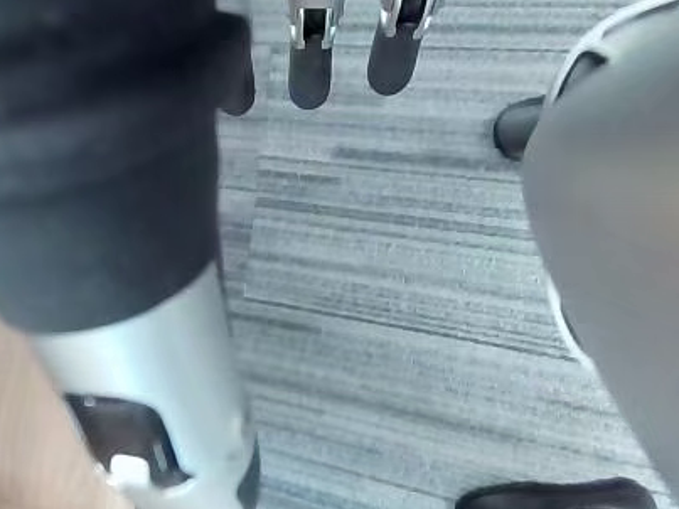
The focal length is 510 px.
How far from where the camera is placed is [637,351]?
0.18m

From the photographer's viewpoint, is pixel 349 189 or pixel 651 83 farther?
pixel 349 189

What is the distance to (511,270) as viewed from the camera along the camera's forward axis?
576mm

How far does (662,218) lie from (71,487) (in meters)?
0.67

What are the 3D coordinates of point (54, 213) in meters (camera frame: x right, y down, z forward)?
(-0.025, -0.004, 0.042)

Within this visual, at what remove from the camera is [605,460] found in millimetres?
583

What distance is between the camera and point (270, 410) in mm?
629

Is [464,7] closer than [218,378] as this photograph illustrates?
No

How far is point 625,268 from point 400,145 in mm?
430

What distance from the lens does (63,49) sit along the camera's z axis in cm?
3.6

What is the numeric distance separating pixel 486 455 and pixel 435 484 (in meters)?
0.06

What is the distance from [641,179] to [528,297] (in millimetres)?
438

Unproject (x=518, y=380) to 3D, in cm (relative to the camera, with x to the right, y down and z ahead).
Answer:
(18.3, 13.1, 58.6)

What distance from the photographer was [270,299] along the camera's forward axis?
0.62 meters

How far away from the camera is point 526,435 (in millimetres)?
591

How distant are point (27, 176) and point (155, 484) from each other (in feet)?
0.16

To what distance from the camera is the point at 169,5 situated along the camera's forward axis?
0.132 ft

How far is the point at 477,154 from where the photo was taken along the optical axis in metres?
0.57

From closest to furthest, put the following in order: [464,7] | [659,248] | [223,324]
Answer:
[223,324], [659,248], [464,7]

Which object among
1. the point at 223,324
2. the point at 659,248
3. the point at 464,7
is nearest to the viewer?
the point at 223,324

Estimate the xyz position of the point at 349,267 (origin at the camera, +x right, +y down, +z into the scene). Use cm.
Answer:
(0.9, 1.4, 60.0)

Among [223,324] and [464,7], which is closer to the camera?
[223,324]
